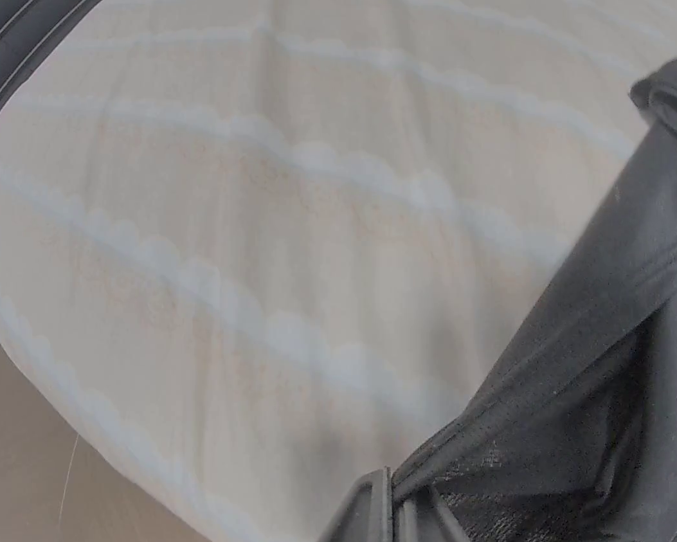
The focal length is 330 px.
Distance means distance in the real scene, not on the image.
A straight line from the point at (278, 143) to the point at (550, 292) would be 13.4 centimetres long.
Straight-line distance, the point at (287, 409) to the point at (591, 42): 26.3 centimetres.
Between the point at (550, 292) and the point at (591, 42), the one more in the foreground is the point at (550, 292).
The range from the camera to the point at (287, 409) is 11.2 centimetres.
As the crow flies, the point at (279, 378) to the point at (548, 87) is 18.6 centimetres.
The picture puts the point at (292, 368) at a depth of 11.7 centimetres.
